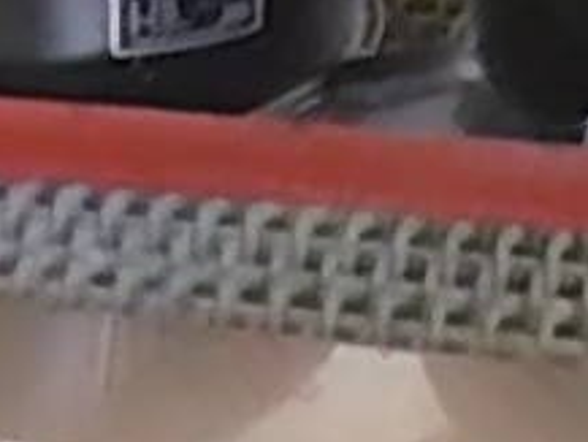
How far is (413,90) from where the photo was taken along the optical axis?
0.964 meters

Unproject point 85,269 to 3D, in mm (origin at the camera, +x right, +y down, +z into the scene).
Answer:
(-100, 23, 951)

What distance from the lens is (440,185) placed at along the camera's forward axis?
0.870 metres

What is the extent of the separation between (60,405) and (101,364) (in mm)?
30

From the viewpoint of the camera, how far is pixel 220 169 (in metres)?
0.874

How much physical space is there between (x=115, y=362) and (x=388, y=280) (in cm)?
13.8

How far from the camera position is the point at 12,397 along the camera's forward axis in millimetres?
883

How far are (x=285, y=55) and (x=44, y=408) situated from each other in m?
0.212

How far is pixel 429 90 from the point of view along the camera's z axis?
0.965 m

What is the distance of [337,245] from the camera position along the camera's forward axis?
972 millimetres

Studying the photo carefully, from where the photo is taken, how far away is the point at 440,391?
2.820 feet

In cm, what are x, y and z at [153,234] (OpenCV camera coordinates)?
(-6.9, 0.7, 97.4)

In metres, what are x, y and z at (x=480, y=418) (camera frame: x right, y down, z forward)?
(0.079, 0.084, 0.865)

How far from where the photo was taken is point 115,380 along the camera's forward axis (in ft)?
2.940

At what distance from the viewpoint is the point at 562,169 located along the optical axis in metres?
0.862

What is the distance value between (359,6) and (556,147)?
17.3 centimetres
